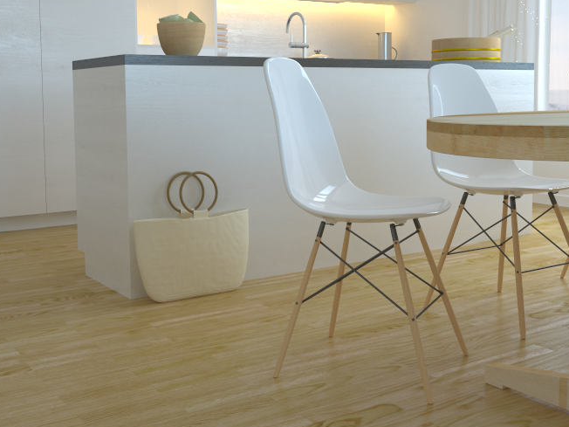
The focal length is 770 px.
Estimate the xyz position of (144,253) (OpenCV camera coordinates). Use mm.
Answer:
(-527, 150, 2920)

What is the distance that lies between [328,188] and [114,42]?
2.81 m

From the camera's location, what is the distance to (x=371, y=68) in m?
3.58

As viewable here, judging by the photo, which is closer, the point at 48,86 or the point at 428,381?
the point at 428,381

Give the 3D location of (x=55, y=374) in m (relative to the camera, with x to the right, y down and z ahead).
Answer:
(-0.66, 0.46, 2.24)

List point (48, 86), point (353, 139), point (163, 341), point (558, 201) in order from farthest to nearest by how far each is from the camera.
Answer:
point (558, 201)
point (48, 86)
point (353, 139)
point (163, 341)

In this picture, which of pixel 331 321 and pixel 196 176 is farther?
pixel 196 176

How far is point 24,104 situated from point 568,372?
340 centimetres

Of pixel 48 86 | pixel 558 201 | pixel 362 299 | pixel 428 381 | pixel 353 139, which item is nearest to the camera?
pixel 428 381

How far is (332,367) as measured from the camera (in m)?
2.28

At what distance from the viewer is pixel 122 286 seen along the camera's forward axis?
122 inches

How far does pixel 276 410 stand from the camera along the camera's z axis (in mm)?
1977

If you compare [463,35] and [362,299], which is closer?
[362,299]

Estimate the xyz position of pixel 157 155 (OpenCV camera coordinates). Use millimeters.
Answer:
(-500, -227, 3027)

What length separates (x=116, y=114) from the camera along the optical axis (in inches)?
119

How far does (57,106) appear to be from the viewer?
4571 millimetres

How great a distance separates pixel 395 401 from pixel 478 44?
2.61 meters

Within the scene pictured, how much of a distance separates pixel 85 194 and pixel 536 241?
7.70 feet

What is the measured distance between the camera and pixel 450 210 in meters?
3.98

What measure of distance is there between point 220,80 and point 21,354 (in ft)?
4.40

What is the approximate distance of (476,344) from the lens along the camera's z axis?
2475 mm

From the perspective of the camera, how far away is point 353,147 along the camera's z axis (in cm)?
358

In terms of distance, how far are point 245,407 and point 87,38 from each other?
3238mm
